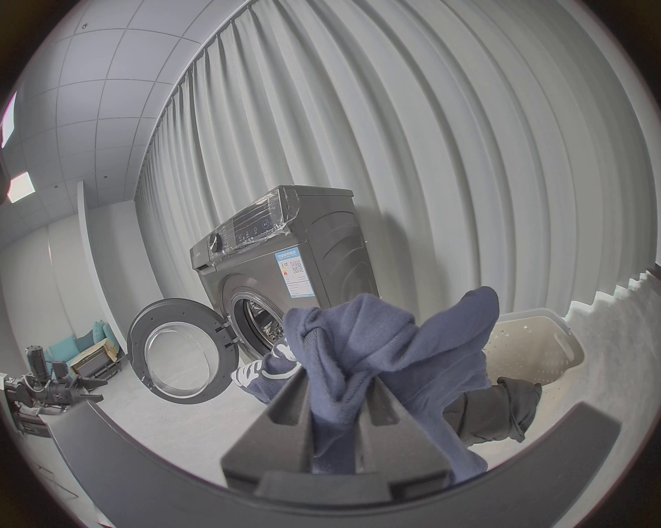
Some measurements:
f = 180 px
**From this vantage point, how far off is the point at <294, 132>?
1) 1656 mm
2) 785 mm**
2) 785 mm

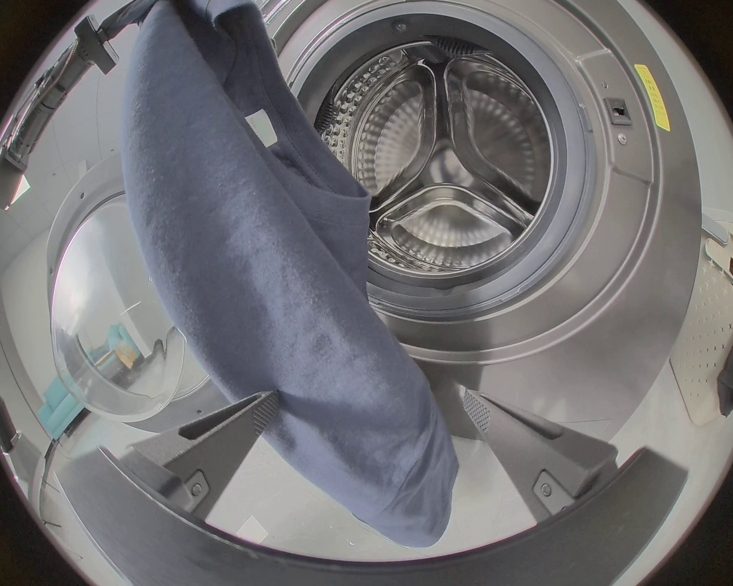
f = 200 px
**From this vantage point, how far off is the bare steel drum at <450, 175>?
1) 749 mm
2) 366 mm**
2) 366 mm

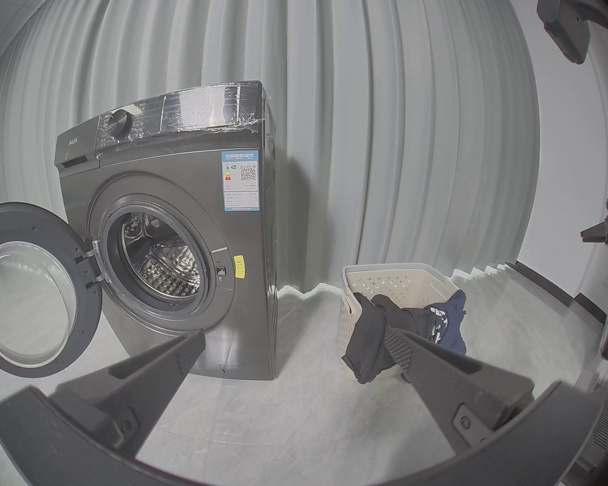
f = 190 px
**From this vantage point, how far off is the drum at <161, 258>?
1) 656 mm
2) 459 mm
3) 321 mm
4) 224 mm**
1) 656 mm

